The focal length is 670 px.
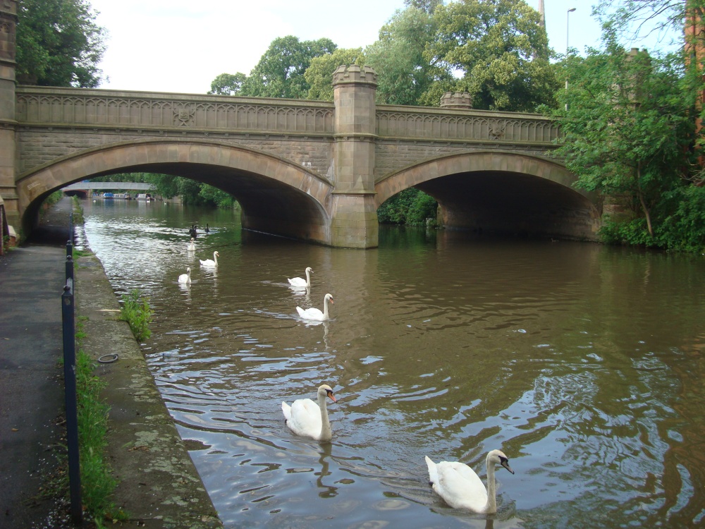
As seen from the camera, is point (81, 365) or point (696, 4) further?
point (696, 4)

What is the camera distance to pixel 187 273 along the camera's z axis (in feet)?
43.9

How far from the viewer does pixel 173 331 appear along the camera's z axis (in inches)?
355

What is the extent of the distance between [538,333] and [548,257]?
34.0 feet

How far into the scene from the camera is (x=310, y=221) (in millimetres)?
22406

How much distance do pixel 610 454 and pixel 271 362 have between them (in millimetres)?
3796

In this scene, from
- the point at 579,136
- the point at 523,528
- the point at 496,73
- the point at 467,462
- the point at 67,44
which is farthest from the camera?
the point at 496,73

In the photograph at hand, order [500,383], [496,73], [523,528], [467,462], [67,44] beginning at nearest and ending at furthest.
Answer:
[523,528], [467,462], [500,383], [67,44], [496,73]

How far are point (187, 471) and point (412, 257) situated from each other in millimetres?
15510

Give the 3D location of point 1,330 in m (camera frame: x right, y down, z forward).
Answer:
(-3.60, 0.68, 6.84)

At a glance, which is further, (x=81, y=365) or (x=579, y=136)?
(x=579, y=136)

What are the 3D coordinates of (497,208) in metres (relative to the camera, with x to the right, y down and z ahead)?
(6.34, -2.45, 29.17)

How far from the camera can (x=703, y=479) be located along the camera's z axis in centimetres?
478

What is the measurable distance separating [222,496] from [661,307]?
908 centimetres

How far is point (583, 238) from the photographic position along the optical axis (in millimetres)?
24344

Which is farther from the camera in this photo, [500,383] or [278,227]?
[278,227]

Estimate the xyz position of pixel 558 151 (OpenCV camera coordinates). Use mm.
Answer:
(6564, -3579, 21203)

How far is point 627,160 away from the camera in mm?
20000

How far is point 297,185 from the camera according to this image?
64.0 feet

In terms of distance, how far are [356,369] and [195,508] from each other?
4024mm

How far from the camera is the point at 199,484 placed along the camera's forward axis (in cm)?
375

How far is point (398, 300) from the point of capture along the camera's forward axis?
1179 cm

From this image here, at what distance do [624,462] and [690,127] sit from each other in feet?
55.9
